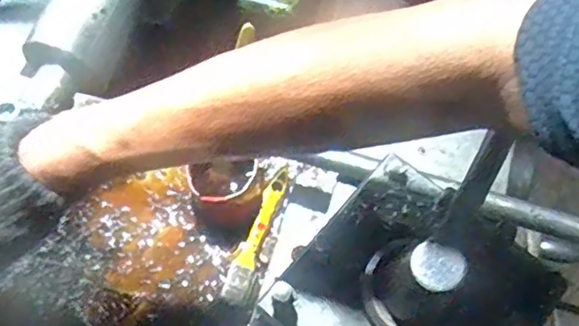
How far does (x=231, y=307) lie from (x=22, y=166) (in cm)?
23.0

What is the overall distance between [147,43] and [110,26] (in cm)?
7.9

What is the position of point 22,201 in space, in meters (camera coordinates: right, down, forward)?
(-0.158, 0.023, 0.348)

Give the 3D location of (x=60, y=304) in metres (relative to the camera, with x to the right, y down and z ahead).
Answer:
(-0.201, 0.124, 0.516)

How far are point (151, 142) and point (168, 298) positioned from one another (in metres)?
0.240

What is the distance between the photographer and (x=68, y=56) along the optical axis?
0.449 metres

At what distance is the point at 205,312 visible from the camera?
1.681ft

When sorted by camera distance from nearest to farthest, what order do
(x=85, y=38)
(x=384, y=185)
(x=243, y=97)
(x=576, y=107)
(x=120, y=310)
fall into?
1. (x=576, y=107)
2. (x=243, y=97)
3. (x=384, y=185)
4. (x=85, y=38)
5. (x=120, y=310)

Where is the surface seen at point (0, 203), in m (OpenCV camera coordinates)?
(-0.172, 0.024, 0.349)

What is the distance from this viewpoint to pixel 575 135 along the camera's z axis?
21.2 cm

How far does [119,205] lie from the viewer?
1.826 feet

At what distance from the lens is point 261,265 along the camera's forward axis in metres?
0.522

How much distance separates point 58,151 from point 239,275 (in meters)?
0.223

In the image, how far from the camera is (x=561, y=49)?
212 mm

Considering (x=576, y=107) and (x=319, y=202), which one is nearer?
(x=576, y=107)

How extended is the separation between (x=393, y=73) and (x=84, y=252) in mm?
390

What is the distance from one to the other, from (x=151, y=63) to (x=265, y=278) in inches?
9.12

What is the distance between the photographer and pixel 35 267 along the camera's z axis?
530 millimetres

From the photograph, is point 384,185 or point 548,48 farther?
point 384,185

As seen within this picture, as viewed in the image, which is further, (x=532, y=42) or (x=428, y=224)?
(x=428, y=224)

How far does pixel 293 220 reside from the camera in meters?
0.535

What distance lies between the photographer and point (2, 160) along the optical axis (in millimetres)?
351

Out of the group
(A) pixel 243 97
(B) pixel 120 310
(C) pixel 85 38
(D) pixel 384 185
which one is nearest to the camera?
(A) pixel 243 97
